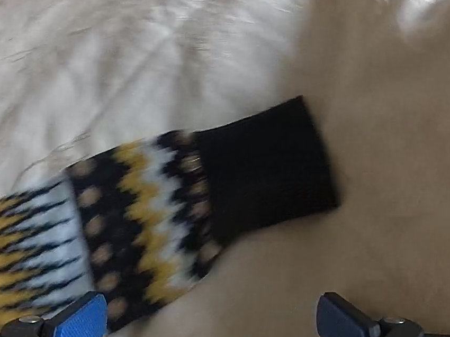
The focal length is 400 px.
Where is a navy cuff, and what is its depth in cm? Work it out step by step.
Pixel: (268, 173)
Edges: (208, 190), (326, 149)
Size in pixels = sqrt((326 - 208)^2 + (190 - 149)^2) = 125 px
Real size ≈ 6.6 cm
Depth = focal length * real size / size in pixels = 400 * 6.6 / 125 = 21.1 cm
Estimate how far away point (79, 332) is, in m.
0.114
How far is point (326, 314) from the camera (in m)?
0.123
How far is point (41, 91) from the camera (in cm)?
29.2
